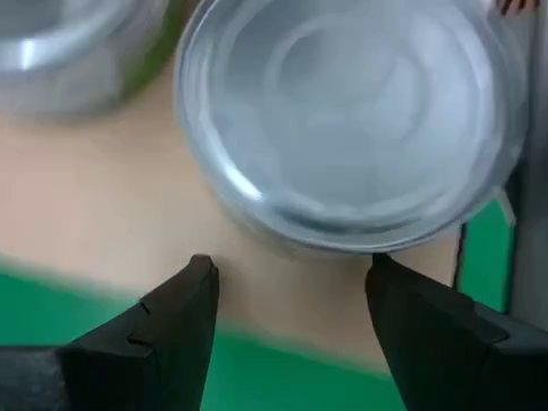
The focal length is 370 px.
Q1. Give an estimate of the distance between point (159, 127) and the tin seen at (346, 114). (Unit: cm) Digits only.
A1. 5.9

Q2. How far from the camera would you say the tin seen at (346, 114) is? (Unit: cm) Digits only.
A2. 9.0

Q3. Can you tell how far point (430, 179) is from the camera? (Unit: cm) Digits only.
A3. 9.0

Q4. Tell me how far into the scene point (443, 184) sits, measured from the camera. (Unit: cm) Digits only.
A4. 9.0

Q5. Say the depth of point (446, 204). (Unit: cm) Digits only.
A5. 9.1

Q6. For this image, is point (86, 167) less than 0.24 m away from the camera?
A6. yes

